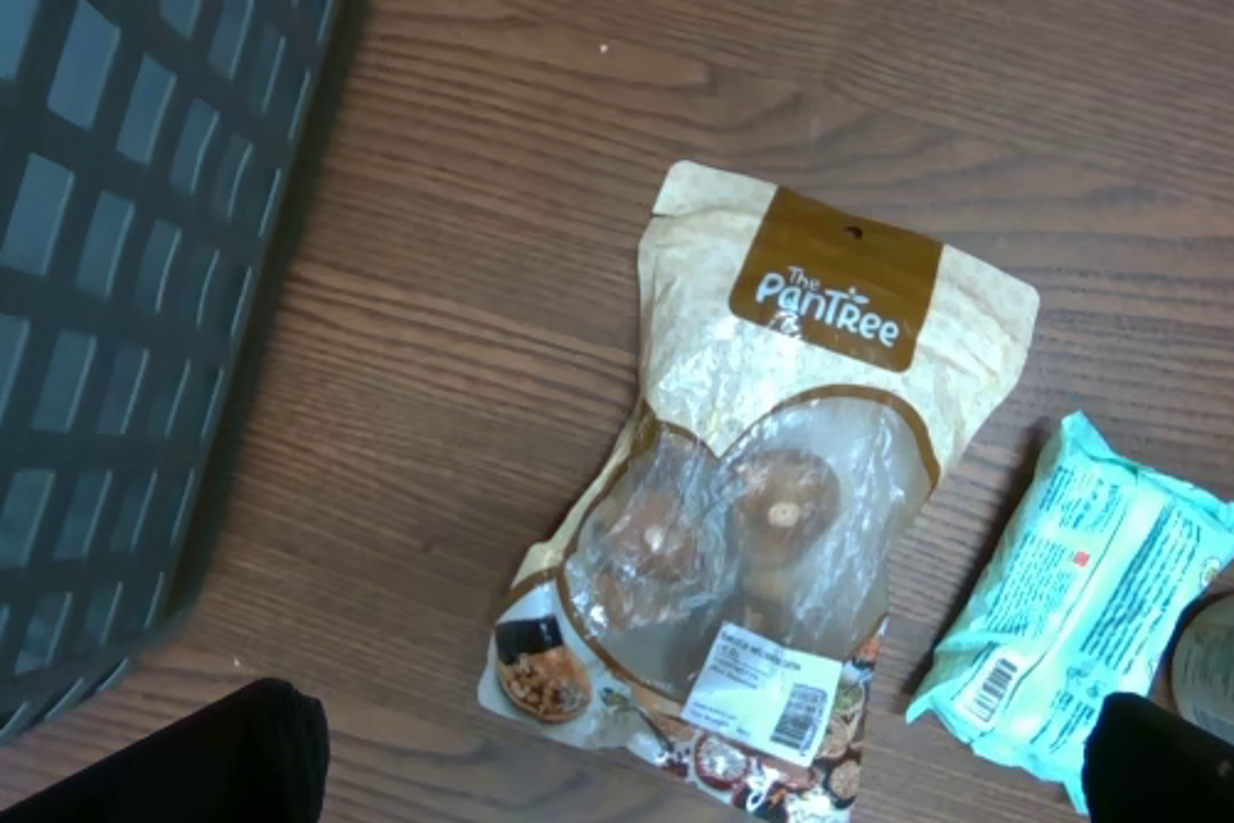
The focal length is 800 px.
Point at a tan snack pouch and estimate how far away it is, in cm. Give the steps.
Position in the image: (685, 644)
Edges: (654, 764), (863, 219)
Size in the image = sqrt((863 - 654)^2 + (764 - 219)^2) = 584 px
Physical size ≈ 21.8 cm
Depth = focal length * physical size / size in the image = 800 * 21.8 / 584 = 29.9 cm
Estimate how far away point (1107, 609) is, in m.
0.283
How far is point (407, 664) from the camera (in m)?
0.314
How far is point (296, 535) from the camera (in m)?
0.317
